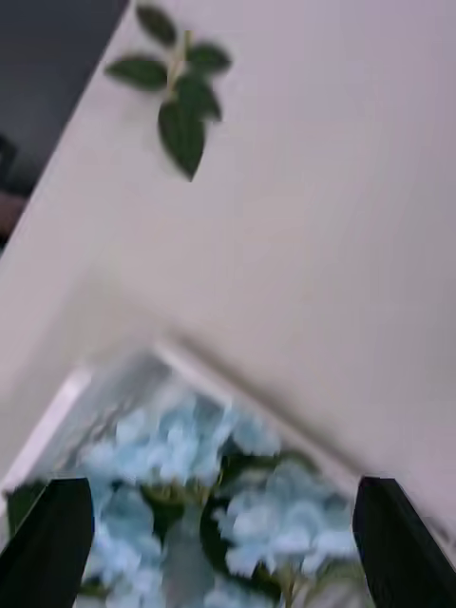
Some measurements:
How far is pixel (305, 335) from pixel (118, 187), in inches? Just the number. 9.5
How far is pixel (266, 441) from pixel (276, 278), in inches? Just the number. 5.9
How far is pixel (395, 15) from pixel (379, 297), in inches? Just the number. 10.1
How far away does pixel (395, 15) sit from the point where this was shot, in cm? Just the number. 33.3
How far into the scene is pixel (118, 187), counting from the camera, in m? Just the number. 0.382
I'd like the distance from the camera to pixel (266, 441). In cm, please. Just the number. 32.1
